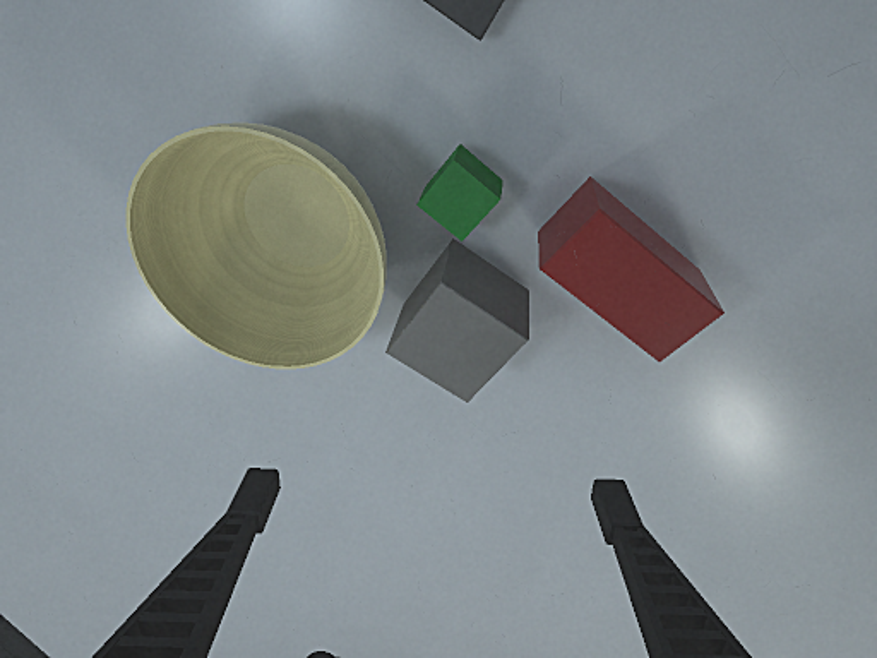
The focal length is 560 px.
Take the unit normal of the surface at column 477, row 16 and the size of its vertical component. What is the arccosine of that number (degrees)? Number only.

0

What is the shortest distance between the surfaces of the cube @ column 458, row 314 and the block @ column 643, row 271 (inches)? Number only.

1

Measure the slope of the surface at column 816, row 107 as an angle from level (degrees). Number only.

0

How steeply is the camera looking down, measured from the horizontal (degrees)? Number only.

56

